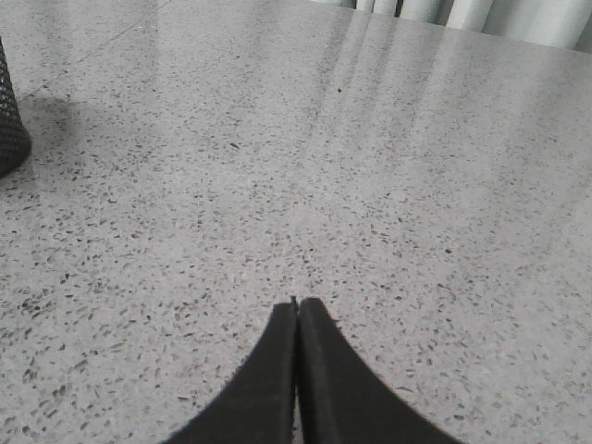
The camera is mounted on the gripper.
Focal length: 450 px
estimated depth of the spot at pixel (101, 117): 0.261 m
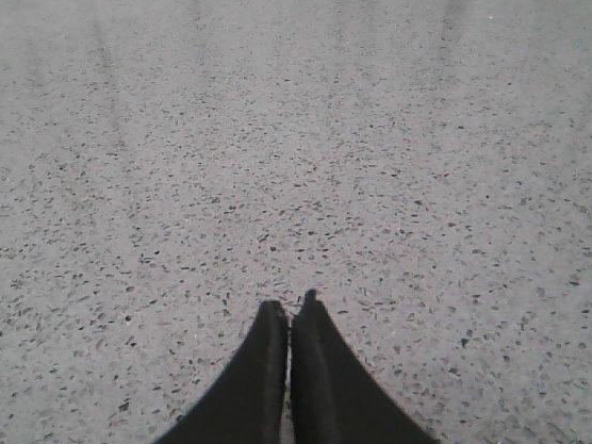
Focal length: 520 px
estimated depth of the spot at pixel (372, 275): 0.191 m
